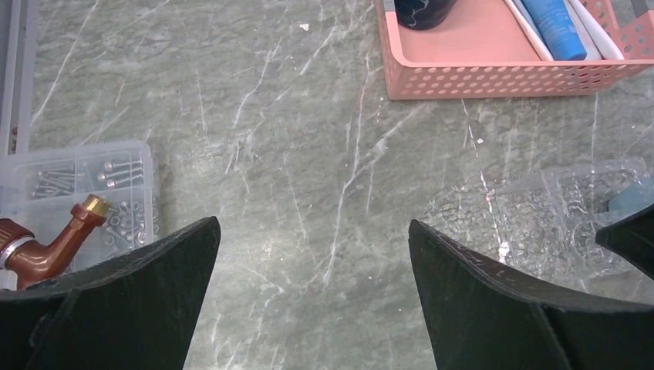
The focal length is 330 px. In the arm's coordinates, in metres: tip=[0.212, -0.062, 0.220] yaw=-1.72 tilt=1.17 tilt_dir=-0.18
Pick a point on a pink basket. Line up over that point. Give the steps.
Pink basket: at (441, 73)
Going straight down, the gripper lands at: (304, 258)
Offset right in the picture ≈ 0.132 m
Offset up in the picture ≈ 0.183 m
Picture right, in the arm's axes = (cos(yaw), sin(yaw)) = (cos(-1.72), sin(-1.72)) = (-0.149, -0.989)
Picture up, in the arm's axes = (-sin(yaw), cos(yaw)) = (0.989, -0.149)
Move = offset right · picture right + offset up · picture up = 0.132 · (-0.149, -0.989) + 0.183 · (0.989, -0.149) = (0.161, -0.158) m
New position = tip + move = (0.212, -0.062) + (0.161, -0.158) = (0.373, -0.220) m
Length of the move = √(0.161² + (-0.158)²) = 0.226 m
Lined up before the move (within 0.02 m)? 0.226 ≥ 0.02, so no
